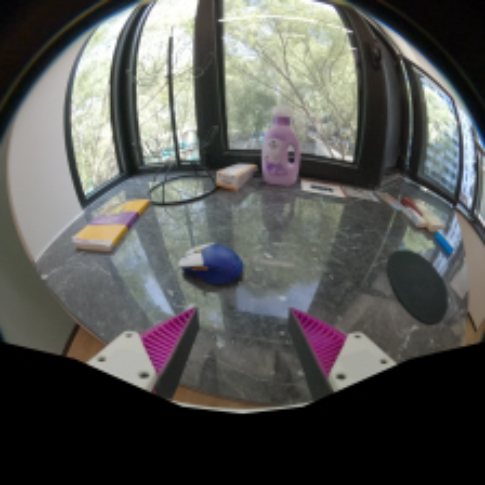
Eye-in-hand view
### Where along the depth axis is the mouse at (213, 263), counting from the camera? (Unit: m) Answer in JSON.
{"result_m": 0.285}

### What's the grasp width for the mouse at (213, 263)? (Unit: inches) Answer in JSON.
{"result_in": 2.4}

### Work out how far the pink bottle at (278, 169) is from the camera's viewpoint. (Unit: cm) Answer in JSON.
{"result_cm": 58.5}

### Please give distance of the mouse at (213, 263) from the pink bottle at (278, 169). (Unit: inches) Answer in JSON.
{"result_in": 17.1}

